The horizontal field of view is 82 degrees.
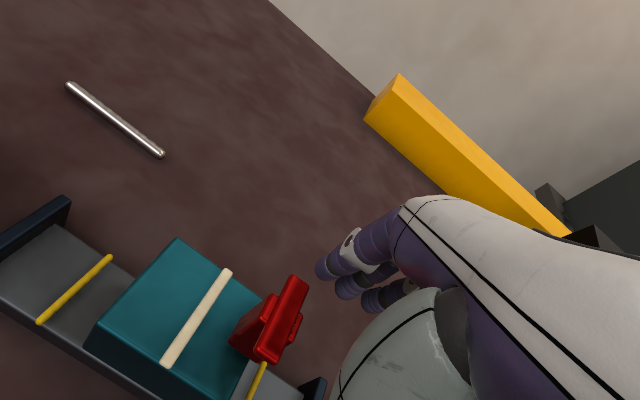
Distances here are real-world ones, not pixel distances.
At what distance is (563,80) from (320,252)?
1.784 metres

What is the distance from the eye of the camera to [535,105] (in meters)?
1.735

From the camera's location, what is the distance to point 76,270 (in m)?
0.213

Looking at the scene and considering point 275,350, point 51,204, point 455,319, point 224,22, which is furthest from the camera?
point 224,22

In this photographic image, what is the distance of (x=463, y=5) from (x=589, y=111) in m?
0.762

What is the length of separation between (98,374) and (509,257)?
0.741 feet

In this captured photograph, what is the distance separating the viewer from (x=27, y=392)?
0.603 feet

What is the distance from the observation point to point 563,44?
1.571 metres

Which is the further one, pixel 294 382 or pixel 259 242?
pixel 259 242

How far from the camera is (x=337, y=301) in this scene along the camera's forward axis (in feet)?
1.119

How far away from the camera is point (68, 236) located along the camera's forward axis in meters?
0.221

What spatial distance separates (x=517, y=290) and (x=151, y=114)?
0.346 meters

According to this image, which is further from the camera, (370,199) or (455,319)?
(370,199)

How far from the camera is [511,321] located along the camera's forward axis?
2.43 inches

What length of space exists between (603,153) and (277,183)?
1987 millimetres

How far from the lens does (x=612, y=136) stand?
1.715 m

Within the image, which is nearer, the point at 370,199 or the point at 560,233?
the point at 370,199

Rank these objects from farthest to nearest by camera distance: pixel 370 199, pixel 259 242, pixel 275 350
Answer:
pixel 370 199 → pixel 259 242 → pixel 275 350

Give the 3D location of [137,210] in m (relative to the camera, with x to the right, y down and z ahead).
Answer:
(-0.137, 0.008, 0.275)

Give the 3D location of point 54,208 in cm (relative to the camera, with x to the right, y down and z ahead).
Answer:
(-15.4, 0.5, 21.2)

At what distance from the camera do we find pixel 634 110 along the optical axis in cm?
163.2

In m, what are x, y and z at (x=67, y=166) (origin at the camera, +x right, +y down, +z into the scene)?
(-0.181, -0.024, 0.262)

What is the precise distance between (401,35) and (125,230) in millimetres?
1755
